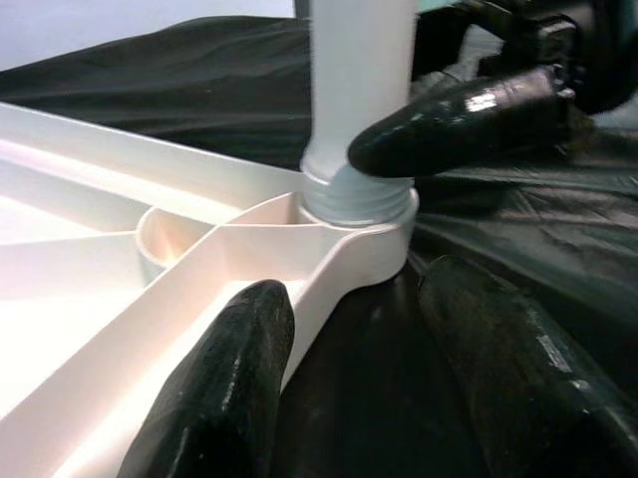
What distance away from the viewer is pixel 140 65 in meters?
0.441

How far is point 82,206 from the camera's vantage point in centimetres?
21.7

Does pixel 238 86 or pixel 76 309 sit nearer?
pixel 76 309

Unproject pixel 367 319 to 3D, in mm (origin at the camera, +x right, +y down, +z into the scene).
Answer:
(19, 35, 174)

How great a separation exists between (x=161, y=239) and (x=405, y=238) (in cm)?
10.4

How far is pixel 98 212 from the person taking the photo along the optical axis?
211mm

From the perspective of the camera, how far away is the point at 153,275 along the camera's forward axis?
15.6cm

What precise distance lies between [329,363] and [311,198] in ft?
0.214

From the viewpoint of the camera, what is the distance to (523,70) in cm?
12.8

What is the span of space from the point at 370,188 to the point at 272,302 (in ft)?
0.246

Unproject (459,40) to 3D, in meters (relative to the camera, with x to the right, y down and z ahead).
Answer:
(0.063, -0.091, 0.184)

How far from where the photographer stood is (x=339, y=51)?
0.128 metres

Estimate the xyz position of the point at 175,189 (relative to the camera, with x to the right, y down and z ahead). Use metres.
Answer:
(-0.083, -0.028, 0.230)

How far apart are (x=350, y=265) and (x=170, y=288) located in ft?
0.225

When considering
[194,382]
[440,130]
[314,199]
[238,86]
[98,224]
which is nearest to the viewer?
[194,382]

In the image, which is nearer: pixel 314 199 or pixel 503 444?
pixel 503 444

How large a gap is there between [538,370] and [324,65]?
112mm

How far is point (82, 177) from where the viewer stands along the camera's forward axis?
0.247 m

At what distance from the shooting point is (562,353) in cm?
6.1

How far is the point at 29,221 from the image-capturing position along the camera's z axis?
22.7cm

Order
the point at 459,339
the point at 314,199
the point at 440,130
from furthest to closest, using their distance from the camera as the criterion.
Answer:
the point at 314,199 → the point at 440,130 → the point at 459,339

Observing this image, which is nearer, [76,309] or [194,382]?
[194,382]
